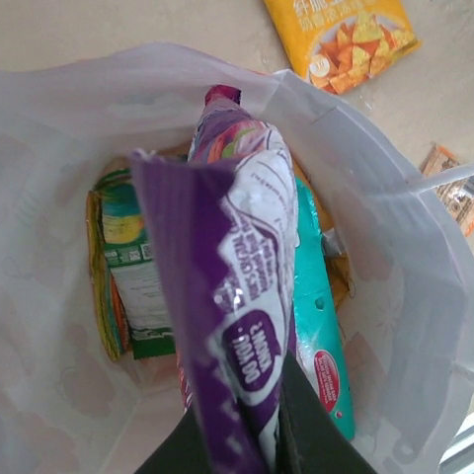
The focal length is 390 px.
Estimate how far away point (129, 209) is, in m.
0.290
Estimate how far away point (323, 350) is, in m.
0.185
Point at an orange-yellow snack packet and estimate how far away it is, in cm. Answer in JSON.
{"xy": [339, 41], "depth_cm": 37.2}
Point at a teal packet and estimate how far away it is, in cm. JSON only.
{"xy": [319, 346], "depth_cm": 18.4}
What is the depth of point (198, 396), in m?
0.056
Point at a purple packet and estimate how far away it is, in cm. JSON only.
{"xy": [220, 212], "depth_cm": 5.8}
